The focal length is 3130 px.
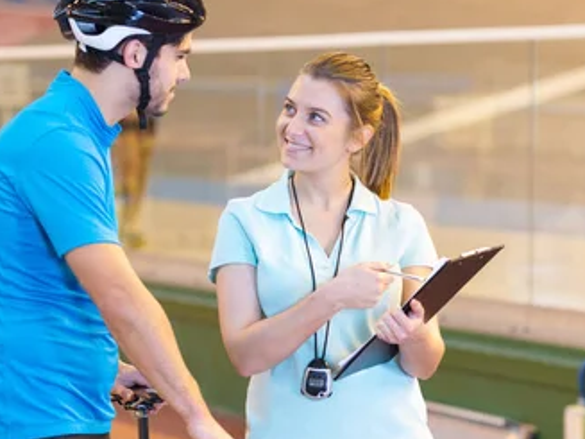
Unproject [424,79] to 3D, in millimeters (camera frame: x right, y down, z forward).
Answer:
(670, -706, 15856)

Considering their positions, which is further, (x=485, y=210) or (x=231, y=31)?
(x=231, y=31)

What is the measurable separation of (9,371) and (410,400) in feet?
4.28

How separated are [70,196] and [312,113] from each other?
126 centimetres

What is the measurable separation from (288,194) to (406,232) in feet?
0.84

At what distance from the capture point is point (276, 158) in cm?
1742

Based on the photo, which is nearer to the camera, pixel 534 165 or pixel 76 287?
pixel 76 287

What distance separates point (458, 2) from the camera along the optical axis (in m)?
51.0

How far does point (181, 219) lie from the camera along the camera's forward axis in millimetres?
19281

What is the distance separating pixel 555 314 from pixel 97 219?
28.7 feet

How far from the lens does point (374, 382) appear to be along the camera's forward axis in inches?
249

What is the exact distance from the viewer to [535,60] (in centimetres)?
1405

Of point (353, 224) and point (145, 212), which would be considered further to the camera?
point (145, 212)

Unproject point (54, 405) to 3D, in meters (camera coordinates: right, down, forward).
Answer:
(-0.41, 0.32, 5.34)

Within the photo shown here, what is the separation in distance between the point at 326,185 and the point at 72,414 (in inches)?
49.1

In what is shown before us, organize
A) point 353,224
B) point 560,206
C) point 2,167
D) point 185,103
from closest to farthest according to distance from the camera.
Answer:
point 2,167 < point 353,224 < point 560,206 < point 185,103

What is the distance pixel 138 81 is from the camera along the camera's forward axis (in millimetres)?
5456

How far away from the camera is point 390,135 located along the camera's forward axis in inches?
263

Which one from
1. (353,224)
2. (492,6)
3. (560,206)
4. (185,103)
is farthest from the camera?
(492,6)

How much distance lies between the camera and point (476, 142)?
15365 mm

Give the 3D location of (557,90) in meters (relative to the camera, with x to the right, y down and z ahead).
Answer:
(1.22, -0.60, 14.50)

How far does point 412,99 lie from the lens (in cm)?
1591

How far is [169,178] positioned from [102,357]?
1412 cm
